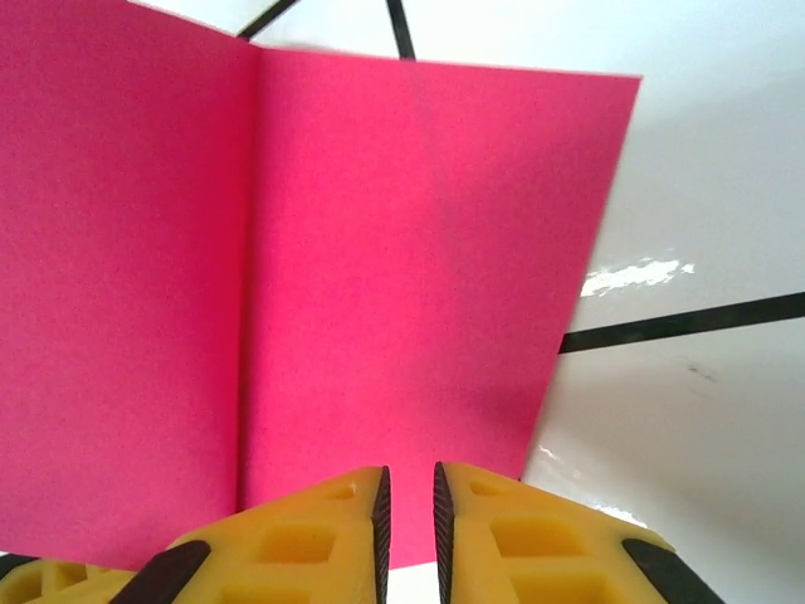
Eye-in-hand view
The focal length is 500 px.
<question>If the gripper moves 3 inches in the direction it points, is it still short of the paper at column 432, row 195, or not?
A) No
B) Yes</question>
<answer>A</answer>
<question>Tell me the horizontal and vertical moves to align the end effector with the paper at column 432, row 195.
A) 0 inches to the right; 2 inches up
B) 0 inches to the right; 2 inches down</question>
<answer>A</answer>
